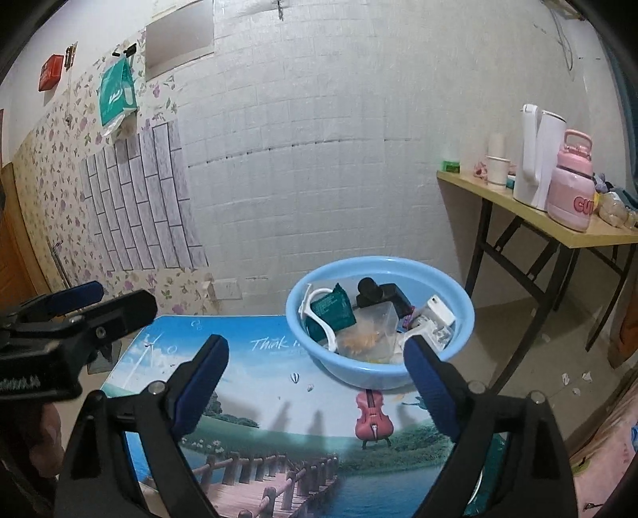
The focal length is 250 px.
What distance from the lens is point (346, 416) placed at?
25.8cm

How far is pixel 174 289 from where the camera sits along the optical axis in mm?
974

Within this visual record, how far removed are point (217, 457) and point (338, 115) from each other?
84.7 centimetres

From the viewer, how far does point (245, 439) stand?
23.4 centimetres

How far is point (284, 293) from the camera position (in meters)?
0.969

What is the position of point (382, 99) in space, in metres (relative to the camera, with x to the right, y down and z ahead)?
(0.207, -0.536, 0.615)

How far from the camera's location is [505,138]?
56.1 cm

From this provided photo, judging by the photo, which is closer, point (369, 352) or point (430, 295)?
point (369, 352)

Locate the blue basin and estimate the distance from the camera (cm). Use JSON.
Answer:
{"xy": [303, 318], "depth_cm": 30.7}

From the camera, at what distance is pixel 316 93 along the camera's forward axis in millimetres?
614

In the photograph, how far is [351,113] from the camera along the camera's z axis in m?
0.647

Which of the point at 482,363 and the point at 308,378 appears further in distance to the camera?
the point at 482,363

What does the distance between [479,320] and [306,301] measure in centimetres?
116.1

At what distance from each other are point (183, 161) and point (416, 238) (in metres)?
0.889

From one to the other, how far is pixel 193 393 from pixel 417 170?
849 mm

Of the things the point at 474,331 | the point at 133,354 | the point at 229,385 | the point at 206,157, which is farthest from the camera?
the point at 474,331

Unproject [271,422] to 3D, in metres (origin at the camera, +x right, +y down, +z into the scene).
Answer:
(-0.055, 0.189, 0.257)

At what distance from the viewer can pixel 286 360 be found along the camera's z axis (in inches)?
13.89
